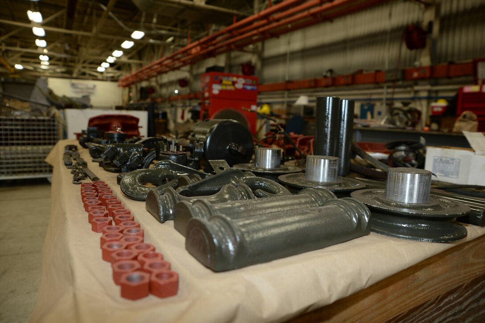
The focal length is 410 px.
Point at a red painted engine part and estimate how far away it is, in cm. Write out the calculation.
Position in the image: (117, 122)
Edge pixels: (89, 120), (138, 127)
Span in the image = √((138 − 89)² + (127 − 120)²) = 49 px
True span ≈ 32.0 cm
Depth = focal length × true span ÷ span in the image = 410 × 32.0 ÷ 49 = 267.8 cm
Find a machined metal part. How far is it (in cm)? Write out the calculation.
Position in the image: (274, 234)
Edge pixels: (185, 247), (370, 217)
Span in the image = √((370 − 185)² + (247 − 217)²) = 187 px
True span ≈ 28.5 cm
Depth = focal length × true span ÷ span in the image = 410 × 28.5 ÷ 187 = 62.5 cm
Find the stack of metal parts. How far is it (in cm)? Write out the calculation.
Position in the image: (413, 209)
Edge pixels: (354, 191), (466, 229)
Span in the image = √((466 − 354)² + (229 − 191)²) = 118 px
True span ≈ 22.9 cm
Depth = focal length × true span ÷ span in the image = 410 × 22.9 ÷ 118 = 79.6 cm
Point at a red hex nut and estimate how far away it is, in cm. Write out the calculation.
Position in the image: (135, 285)
Edge pixels: (121, 290), (149, 279)
Span in the image = √((149 − 121)² + (290 − 279)²) = 30 px
True span ≈ 3.9 cm
Depth = focal length × true span ÷ span in the image = 410 × 3.9 ÷ 30 = 53.3 cm
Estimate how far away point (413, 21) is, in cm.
375.3
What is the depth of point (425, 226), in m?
0.790
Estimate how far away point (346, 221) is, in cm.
72.6
